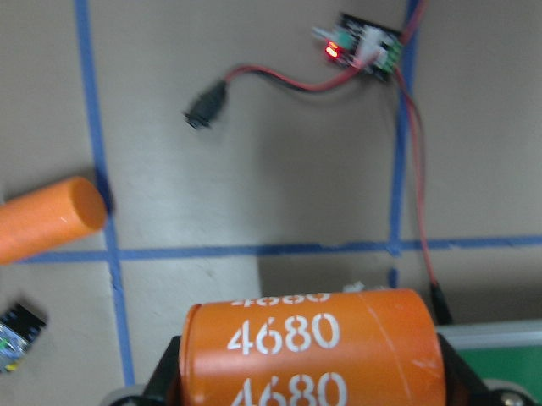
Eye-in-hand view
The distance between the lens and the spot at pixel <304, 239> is 0.334 m.
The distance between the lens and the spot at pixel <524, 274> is 0.346 m.
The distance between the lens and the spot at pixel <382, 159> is 0.317 m.
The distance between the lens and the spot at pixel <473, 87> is 0.303 m.
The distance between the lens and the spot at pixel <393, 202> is 0.326 m.
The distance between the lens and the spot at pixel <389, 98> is 0.304 m.
